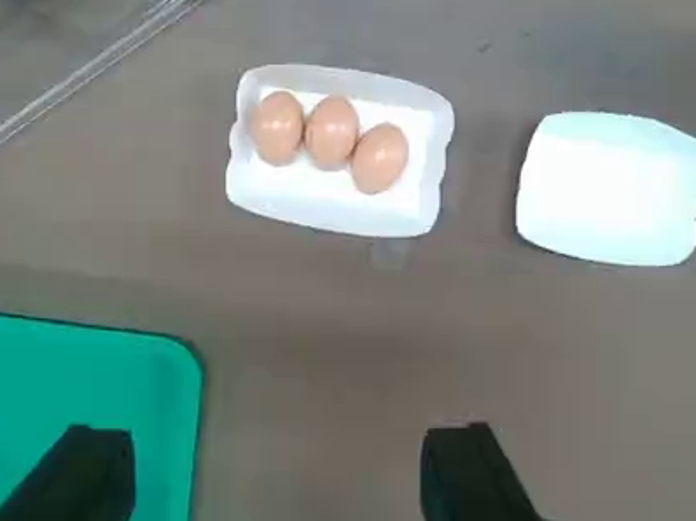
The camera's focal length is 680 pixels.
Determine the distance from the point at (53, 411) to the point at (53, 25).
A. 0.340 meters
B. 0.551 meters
A. 0.340 meters
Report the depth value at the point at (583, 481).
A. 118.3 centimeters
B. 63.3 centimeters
B. 63.3 centimeters
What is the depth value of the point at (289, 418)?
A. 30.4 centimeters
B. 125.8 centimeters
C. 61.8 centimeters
C. 61.8 centimeters
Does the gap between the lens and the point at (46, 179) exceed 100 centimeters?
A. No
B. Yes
A. No
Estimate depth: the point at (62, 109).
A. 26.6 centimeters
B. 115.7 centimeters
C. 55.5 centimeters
C. 55.5 centimeters
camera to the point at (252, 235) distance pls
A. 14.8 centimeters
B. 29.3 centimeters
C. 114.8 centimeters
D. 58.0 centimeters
D. 58.0 centimeters
